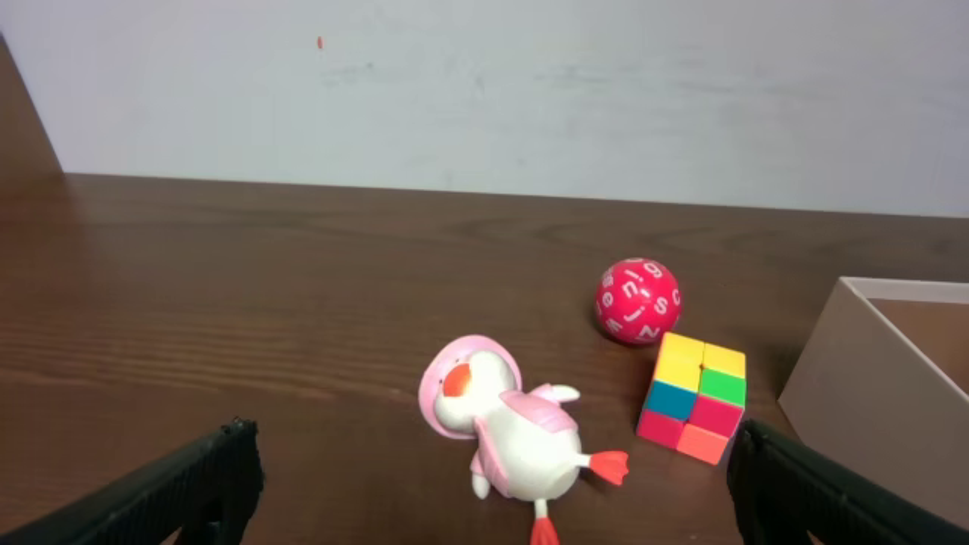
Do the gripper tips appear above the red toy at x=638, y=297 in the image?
nope

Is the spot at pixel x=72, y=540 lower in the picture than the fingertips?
yep

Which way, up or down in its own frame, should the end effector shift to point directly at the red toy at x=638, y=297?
down

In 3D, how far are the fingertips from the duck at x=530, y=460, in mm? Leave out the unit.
158

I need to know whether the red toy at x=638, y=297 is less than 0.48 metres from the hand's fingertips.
yep

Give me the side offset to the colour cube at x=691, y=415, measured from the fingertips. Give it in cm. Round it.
right: 12

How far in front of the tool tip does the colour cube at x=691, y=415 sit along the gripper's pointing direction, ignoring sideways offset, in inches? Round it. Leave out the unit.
6

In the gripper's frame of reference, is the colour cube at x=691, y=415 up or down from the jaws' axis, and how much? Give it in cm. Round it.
down: 12

